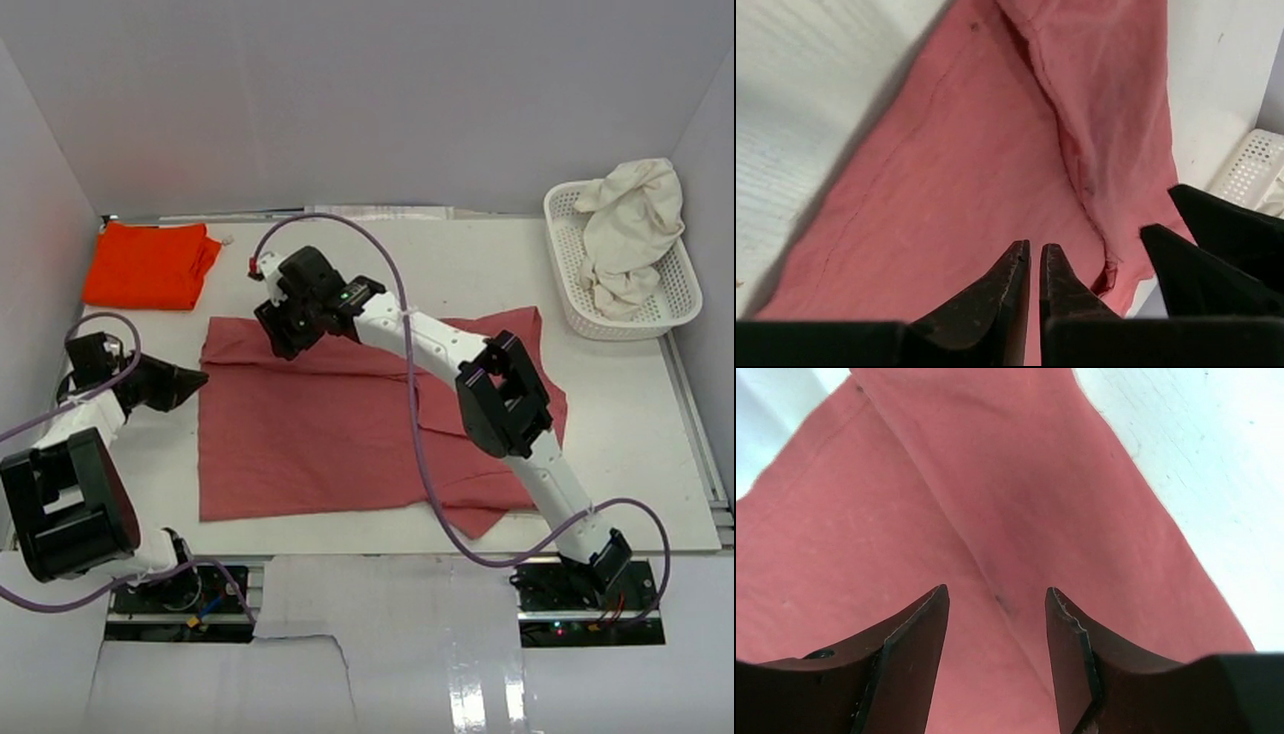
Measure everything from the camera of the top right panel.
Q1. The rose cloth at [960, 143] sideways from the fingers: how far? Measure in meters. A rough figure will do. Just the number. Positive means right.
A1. -0.04

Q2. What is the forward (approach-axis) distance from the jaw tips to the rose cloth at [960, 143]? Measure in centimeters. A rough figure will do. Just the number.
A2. 6

